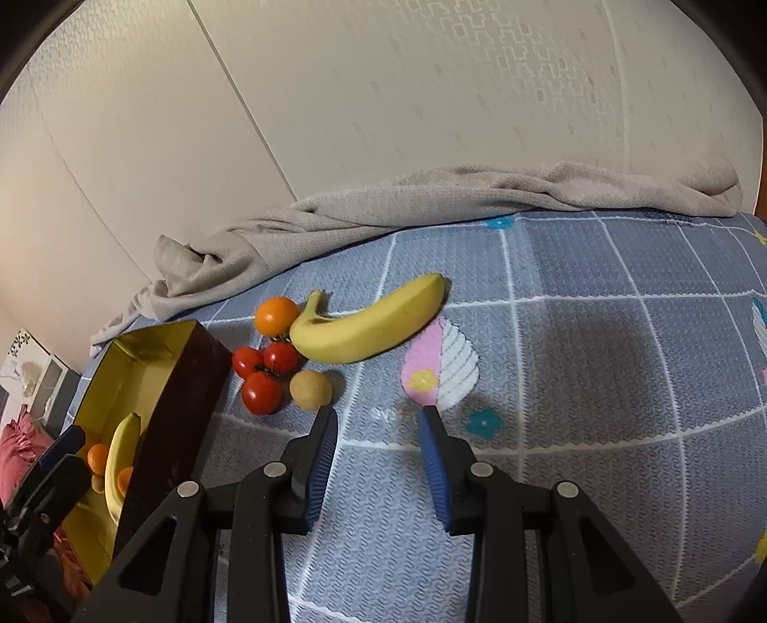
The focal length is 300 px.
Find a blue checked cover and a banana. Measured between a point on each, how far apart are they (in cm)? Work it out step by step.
Blue checked cover: pixel (608, 327), depth ≈ 15.0 cm
Banana: pixel (358, 336), depth ≈ 18.7 cm
Difference across the image ≈ 16.4 cm
Depth difference = 18.7 − 15.0 = 3.7 cm
Straight-line distance = √(difference across the image² + depth difference²) = √(16.4² + 3.7²) = 16.8 cm
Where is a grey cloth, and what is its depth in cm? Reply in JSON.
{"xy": [240, 256], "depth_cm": 30.3}
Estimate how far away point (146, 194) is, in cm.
30.8
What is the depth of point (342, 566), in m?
0.12
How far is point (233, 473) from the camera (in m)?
0.17
